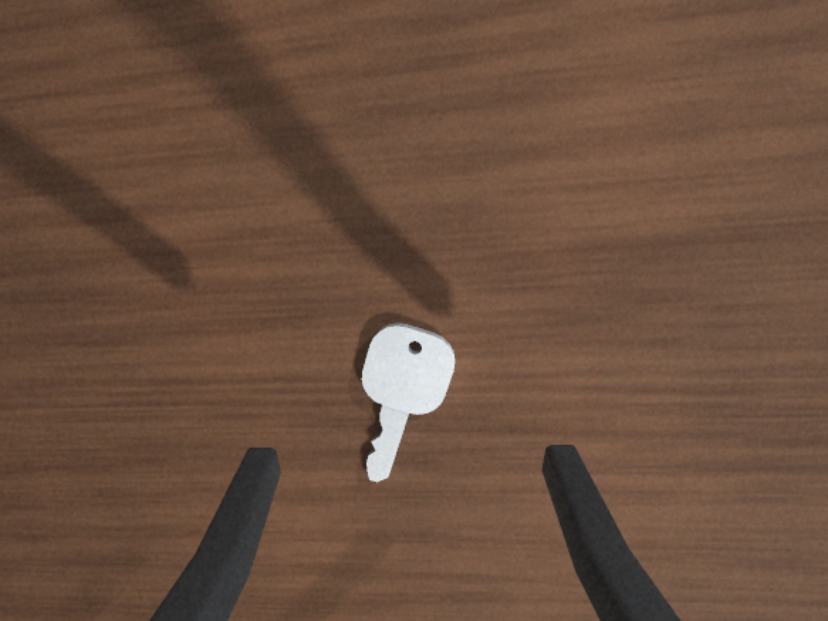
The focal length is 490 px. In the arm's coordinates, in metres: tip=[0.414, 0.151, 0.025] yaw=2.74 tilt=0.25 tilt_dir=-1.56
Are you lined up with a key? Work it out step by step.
Key: at (404, 385)
Going straight down, the gripper lands at: (421, 402)
Error right in the image ≈ -0.005 m
Error up in the image ≈ 0.004 m
Image right, in the arm's axes = (cos(yaw), sin(yaw)) = (cos(2.74), sin(2.74)) = (-0.920, 0.391)
Image up, in the arm's axes = (-sin(yaw), cos(yaw)) = (-0.391, -0.920)
Move = error right · image right + error up · image up = -0.005 · (-0.920, 0.391) + 0.004 · (-0.391, -0.920) = (0.003, -0.006) m
Target = tip + move = (0.414, 0.151) + (0.003, -0.006) = (0.417, 0.145) m
Length of the move = √(0.003² + (-0.006)²) = 0.007 m
Lined up (within 0.02 m)? 0.007 < 0.02, so yes
